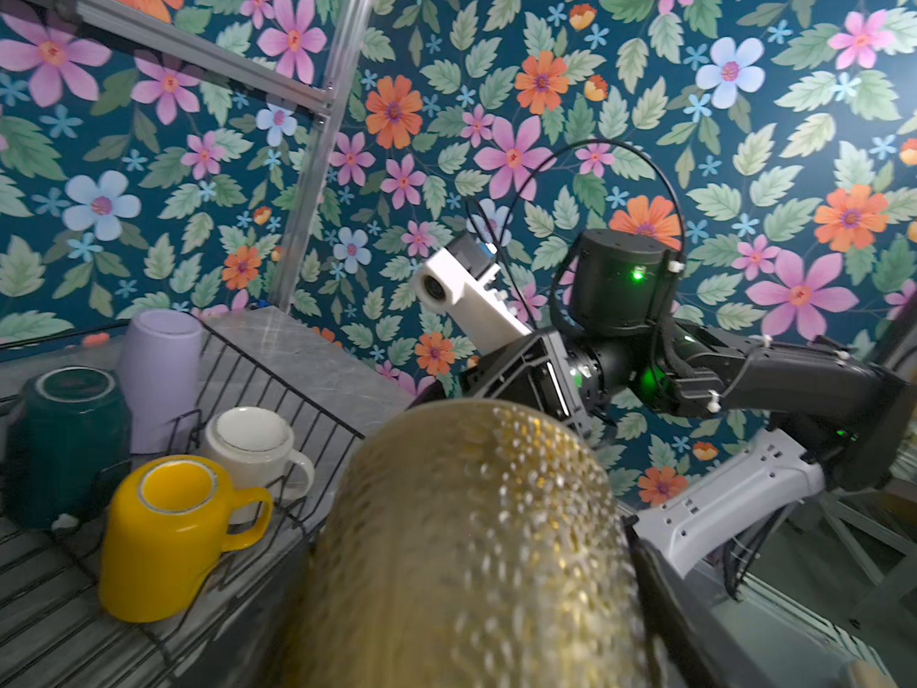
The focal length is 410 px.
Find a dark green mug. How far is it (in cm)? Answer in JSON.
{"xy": [69, 418], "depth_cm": 32.4}
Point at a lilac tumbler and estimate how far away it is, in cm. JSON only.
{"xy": [164, 338], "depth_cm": 41.2}
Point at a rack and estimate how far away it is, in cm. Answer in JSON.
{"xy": [40, 642], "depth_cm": 31.0}
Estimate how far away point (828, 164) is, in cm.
59.7
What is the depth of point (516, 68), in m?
0.697
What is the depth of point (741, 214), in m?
0.644
